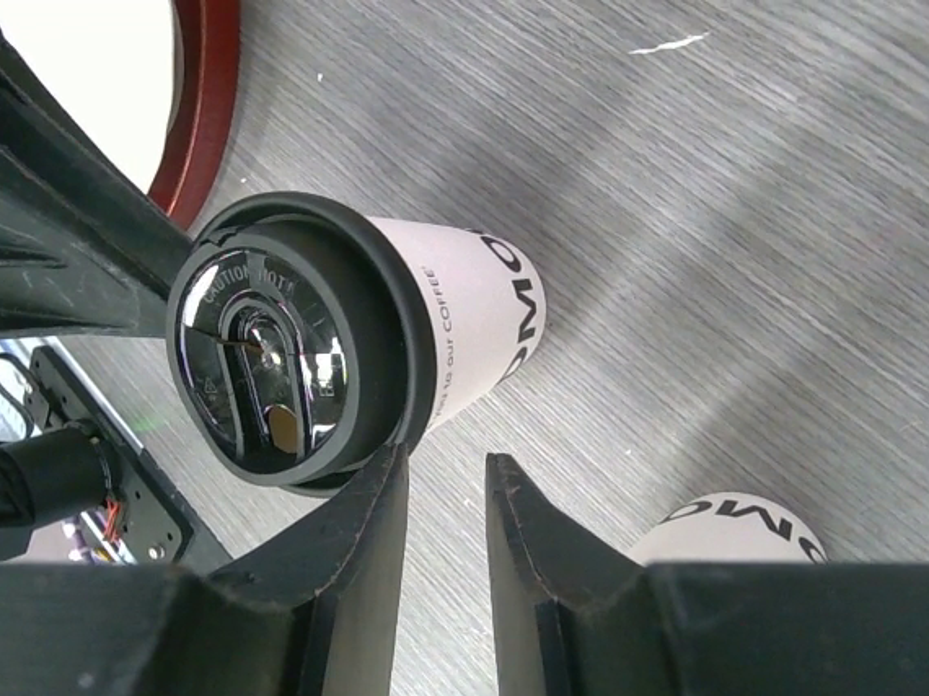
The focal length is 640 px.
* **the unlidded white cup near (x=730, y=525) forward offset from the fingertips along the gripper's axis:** 1.4 centimeters.
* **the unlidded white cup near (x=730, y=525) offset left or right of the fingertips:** 8.9 centimeters right.
